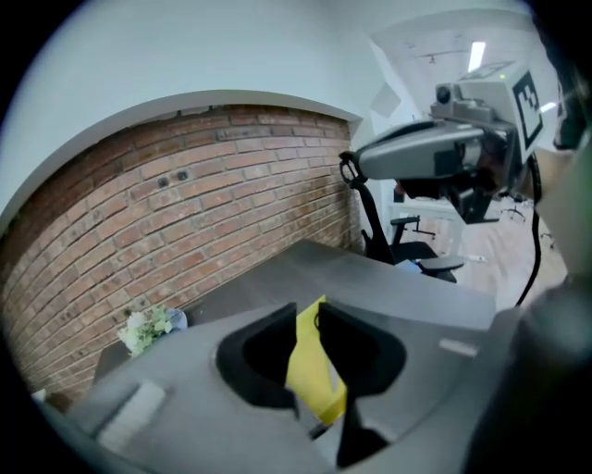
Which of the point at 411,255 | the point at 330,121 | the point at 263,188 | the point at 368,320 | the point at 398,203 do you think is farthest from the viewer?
the point at 398,203

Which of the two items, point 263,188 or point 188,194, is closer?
point 188,194

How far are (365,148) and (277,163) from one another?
0.593 m

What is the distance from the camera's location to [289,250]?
2.283 ft

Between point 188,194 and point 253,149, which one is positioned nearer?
point 188,194

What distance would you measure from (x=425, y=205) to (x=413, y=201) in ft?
0.493

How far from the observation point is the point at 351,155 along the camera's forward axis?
0.560 metres

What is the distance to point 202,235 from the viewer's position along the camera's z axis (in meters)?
0.462

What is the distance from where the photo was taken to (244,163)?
51.2 cm

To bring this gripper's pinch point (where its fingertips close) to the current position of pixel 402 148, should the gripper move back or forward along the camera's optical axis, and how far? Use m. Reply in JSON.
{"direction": "back", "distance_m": 0.033}

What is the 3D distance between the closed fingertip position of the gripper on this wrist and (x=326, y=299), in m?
0.252

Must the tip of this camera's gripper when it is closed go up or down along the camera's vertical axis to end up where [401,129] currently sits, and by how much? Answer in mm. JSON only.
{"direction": "up", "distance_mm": 159}

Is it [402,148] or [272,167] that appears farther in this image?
[272,167]

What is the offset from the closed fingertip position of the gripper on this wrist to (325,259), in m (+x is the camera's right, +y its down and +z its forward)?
(0.081, 0.044, 0.450)

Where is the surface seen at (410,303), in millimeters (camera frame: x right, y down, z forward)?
(272, 172, 284)

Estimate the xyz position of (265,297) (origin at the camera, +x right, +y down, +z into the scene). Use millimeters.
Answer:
(-126, 205, 430)

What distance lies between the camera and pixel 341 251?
23.18 inches

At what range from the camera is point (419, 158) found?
0.248ft

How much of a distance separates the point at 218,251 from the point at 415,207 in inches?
51.01

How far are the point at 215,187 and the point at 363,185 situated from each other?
572 millimetres

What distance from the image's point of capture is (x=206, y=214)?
46.1cm

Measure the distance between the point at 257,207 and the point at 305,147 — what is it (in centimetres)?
42.6

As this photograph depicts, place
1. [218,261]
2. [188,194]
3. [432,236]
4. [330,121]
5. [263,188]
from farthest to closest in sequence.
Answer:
[432,236], [330,121], [263,188], [218,261], [188,194]

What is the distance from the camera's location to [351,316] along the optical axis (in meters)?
0.071

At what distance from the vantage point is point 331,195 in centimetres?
88.1

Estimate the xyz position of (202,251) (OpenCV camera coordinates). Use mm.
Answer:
(-391, 60, 470)

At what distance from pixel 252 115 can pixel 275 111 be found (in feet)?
0.397
